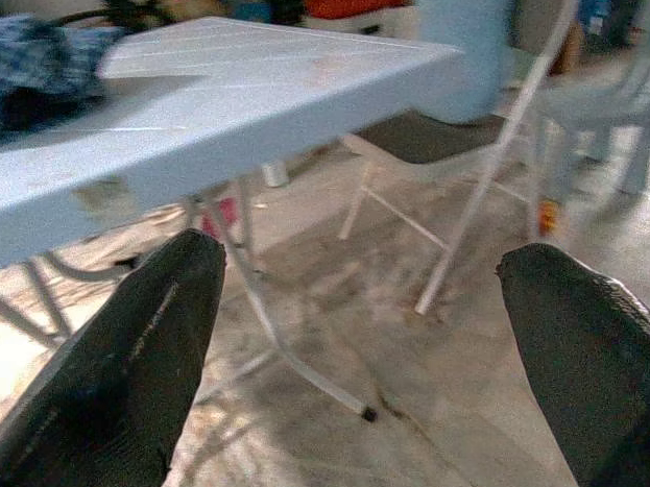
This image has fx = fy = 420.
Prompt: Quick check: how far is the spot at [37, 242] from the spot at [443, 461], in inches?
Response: ~32.3 inches

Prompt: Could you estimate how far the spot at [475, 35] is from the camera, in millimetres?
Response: ~941 millimetres

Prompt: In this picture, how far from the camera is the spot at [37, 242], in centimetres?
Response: ~28.9 centimetres

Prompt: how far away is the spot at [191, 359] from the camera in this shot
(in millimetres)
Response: ~79 millimetres

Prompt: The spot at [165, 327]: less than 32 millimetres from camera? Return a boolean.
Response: False

